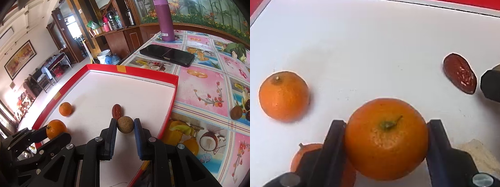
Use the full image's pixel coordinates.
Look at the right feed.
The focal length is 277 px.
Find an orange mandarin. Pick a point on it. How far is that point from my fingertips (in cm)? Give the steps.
Where the fingertips would meet: pixel (384, 128), depth ≈ 13.1 cm
Orange mandarin: pixel (387, 138), depth ≈ 9.9 cm
Ahead = object depth - fingertip depth = 9.9 - 13.1 = -3.2 cm
Right of the fingertips ≈ 0.1 cm
Down from the fingertips ≈ -0.4 cm
Straight-line distance = √(ahead² + right² + down²) = √((-3.2)² + 0.1² + (-0.4)²) = 3.2 cm
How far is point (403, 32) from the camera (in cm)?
23.4
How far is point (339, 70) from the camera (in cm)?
20.0
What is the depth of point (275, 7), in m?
0.253
